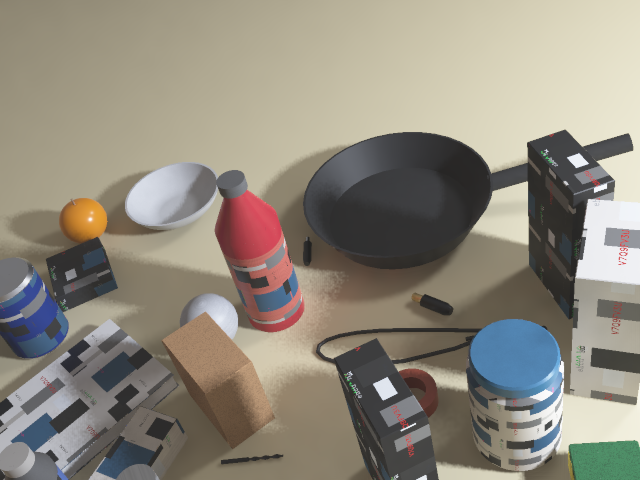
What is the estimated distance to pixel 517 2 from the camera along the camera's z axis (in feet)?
4.407

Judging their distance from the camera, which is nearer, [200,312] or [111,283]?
[200,312]

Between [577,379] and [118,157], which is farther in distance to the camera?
[118,157]

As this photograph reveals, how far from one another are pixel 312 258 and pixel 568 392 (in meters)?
0.356

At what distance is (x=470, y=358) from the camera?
670 mm

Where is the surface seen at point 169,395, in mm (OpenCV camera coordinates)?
(-169, 174, 872)

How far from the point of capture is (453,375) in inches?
32.19

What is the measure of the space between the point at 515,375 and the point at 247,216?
12.48 inches

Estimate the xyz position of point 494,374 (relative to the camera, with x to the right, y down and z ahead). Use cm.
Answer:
(14.7, 11.3, 65.3)

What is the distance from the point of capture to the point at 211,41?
4.782ft

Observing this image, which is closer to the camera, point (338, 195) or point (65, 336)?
point (65, 336)

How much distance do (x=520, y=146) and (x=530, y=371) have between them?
1.608ft

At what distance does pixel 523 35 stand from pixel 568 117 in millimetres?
238

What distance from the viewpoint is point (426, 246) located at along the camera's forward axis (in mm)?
956

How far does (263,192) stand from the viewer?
110.1 cm

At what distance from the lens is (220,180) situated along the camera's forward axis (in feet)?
2.617

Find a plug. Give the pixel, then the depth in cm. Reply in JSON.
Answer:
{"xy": [433, 304], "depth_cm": 87.5}

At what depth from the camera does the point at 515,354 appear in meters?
0.663
